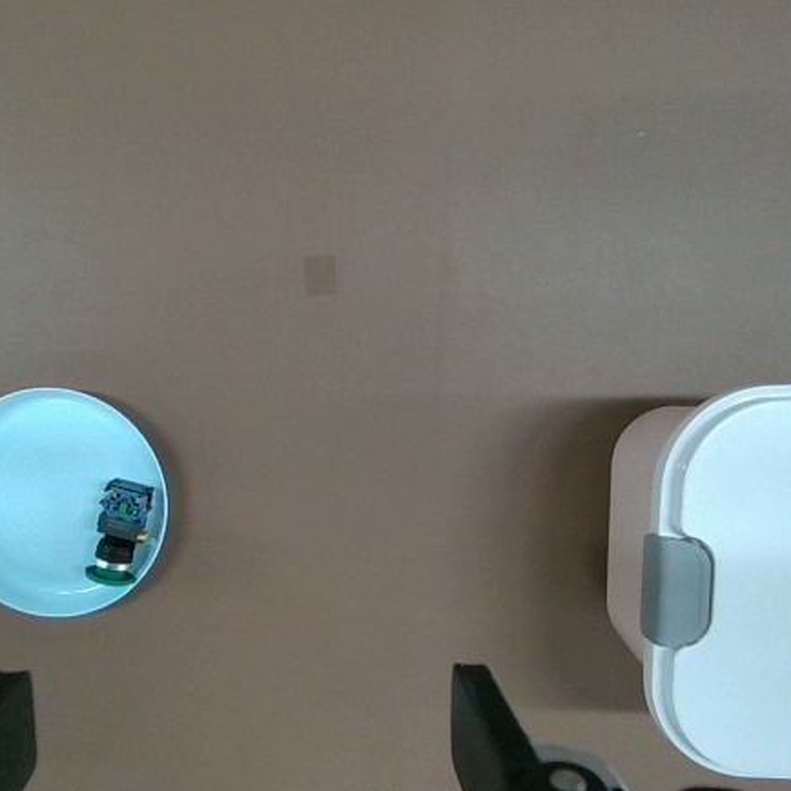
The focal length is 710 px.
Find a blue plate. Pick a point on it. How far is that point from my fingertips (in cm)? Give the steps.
Where the fingertips would meet: pixel (247, 679), depth ≈ 16.4 cm
Blue plate: pixel (28, 467), depth ≈ 57.0 cm
Ahead = object depth − fingertip depth = 57.0 − 16.4 = 40.6 cm
Right of the fingertips ≈ -20.3 cm
Down from the fingertips ≈ -1.8 cm
Total distance = √(ahead² + right² + down²) = √(40.6² + (-20.3)² + (-1.8)²) = 45.4 cm
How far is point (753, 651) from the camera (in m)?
0.41
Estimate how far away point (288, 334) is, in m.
0.55
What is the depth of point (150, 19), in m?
0.53
